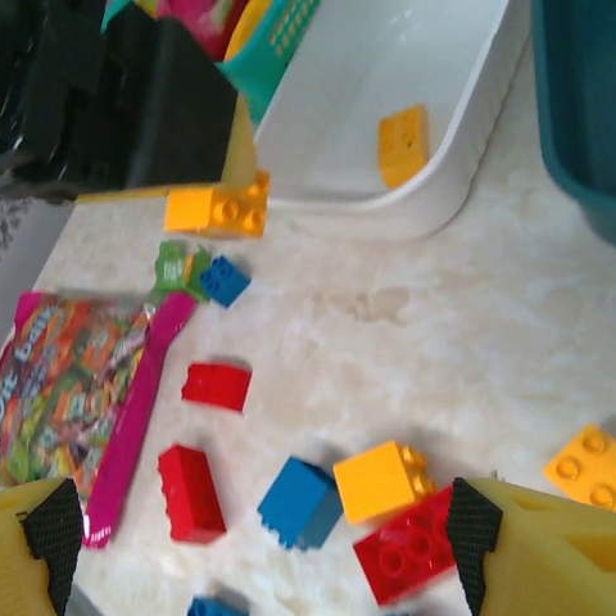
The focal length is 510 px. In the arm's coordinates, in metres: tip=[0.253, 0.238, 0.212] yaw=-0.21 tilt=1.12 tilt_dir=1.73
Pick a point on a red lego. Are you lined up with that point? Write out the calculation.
Red lego: at (407, 552)
Where the gripper would land, going straight down: (524, 571)
Gap right in the picture ≈ -0.047 m
Gap up in the picture ≈ 0.010 m
Picture right, in the arm's axes = (cos(yaw), sin(yaw)) = (cos(-0.21), sin(-0.21)) = (0.978, -0.208)
Picture up, in the arm's axes = (-sin(yaw), cos(yaw)) = (0.208, 0.978)
Move = gap right * picture right + gap up * picture up = -0.047 * (0.978, -0.208) + 0.010 * (0.208, 0.978) = (-0.044, 0.020) m
Target = tip + move = (0.253, 0.238) + (-0.044, 0.020) = (0.209, 0.258) m
Length of the move = sqrt((-0.044)^2 + 0.020^2) = 0.048 m
Lined up (within 0.02 m)? 0.048 >= 0.02, so no
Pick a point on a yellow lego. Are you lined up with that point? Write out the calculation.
Yellow lego: at (594, 469)
Where the gripper would land, going straight down: (524, 571)
Gap right in the picture ≈ 0.042 m
Gap up in the picture ≈ 0.037 m
Picture right, in the arm's axes = (cos(yaw), sin(yaw)) = (cos(-0.21), sin(-0.21)) = (0.978, -0.208)
Picture up, in the arm's axes = (-sin(yaw), cos(yaw)) = (0.208, 0.978)
Move = gap right * picture right + gap up * picture up = 0.042 * (0.978, -0.208) + 0.037 * (0.208, 0.978) = (0.049, 0.027) m
Target = tip + move = (0.253, 0.238) + (0.049, 0.027) = (0.302, 0.265) m
Length of the move = sqrt(0.049^2 + 0.027^2) = 0.056 m
Lined up (within 0.02 m)? 0.056 >= 0.02, so no
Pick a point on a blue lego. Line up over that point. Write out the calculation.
Blue lego: at (302, 507)
Where the gripper would land, going straight down: (524, 571)
Gap right in the picture ≈ -0.099 m
Gap up in the picture ≈ 0.035 m
Picture right, in the arm's axes = (cos(yaw), sin(yaw)) = (cos(-0.21), sin(-0.21)) = (0.978, -0.208)
Picture up, in the arm's axes = (-sin(yaw), cos(yaw)) = (0.208, 0.978)
Move = gap right * picture right + gap up * picture up = -0.099 * (0.978, -0.208) + 0.035 * (0.208, 0.978) = (-0.090, 0.055) m
Target = tip + move = (0.253, 0.238) + (-0.090, 0.055) = (0.163, 0.293) m
Length of the move = sqrt((-0.090)^2 + 0.055^2) = 0.105 m
Lined up already (within 0.02 m)? 0.105 >= 0.02, so no
